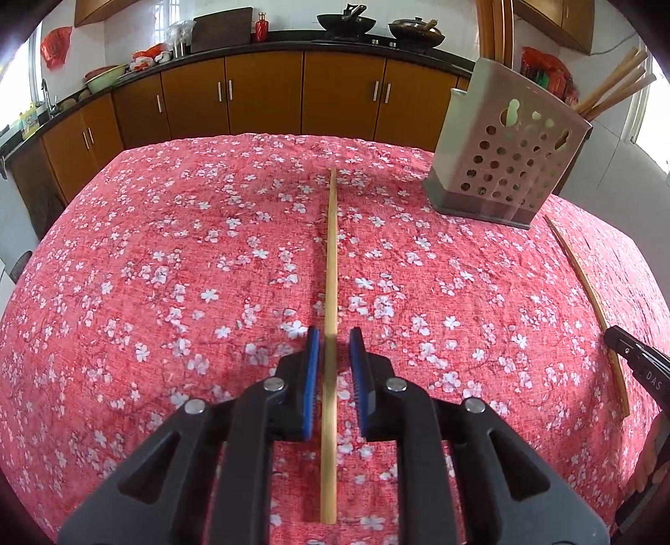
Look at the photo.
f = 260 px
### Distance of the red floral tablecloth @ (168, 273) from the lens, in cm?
approximately 14.9 centimeters

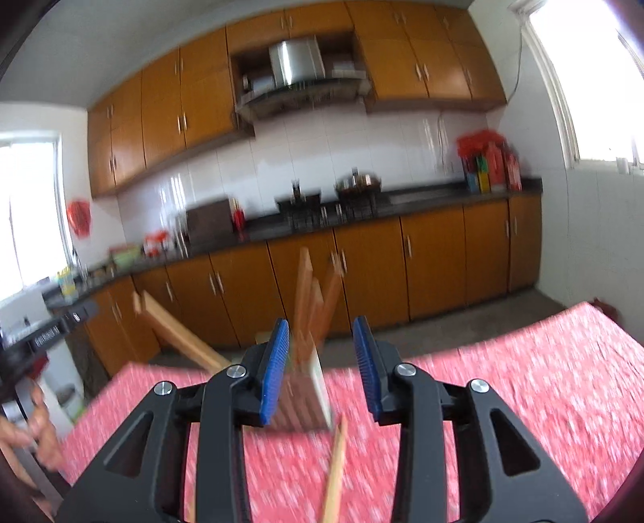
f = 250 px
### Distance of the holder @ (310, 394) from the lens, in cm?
approximately 27.0 centimeters

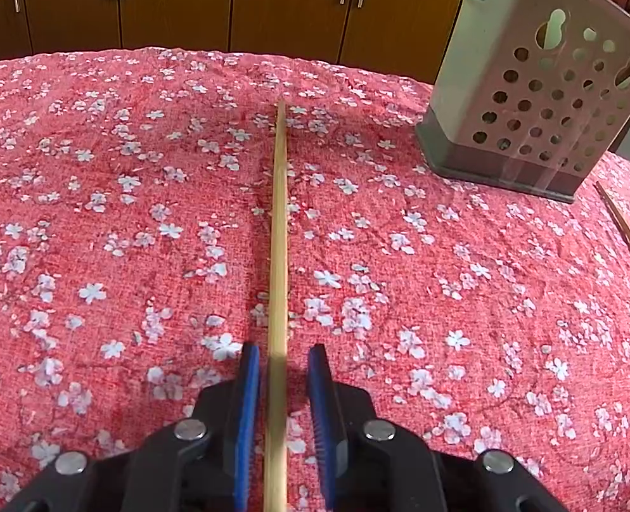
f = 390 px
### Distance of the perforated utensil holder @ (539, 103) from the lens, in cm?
approximately 18.7 centimeters

